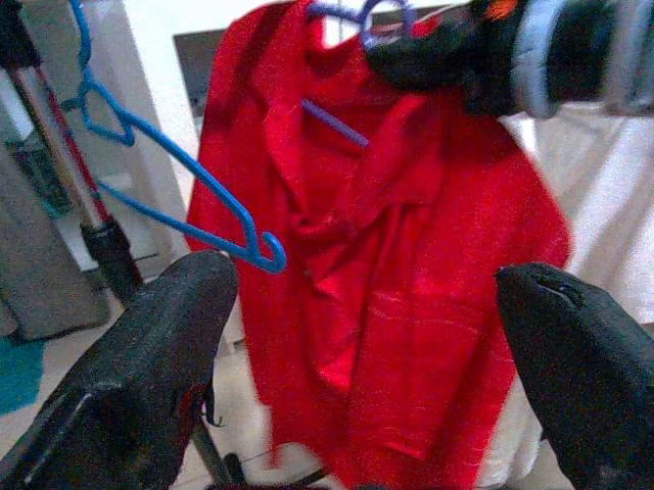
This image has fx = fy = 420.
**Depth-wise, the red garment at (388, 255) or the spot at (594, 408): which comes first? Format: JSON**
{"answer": "spot at (594, 408)"}

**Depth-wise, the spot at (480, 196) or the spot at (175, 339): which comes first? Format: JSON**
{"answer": "spot at (175, 339)"}

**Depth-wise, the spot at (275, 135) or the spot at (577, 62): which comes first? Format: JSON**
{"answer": "spot at (577, 62)"}

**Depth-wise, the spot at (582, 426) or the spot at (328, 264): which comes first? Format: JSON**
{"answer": "spot at (582, 426)"}

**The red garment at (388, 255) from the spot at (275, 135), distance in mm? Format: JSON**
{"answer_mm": 139}

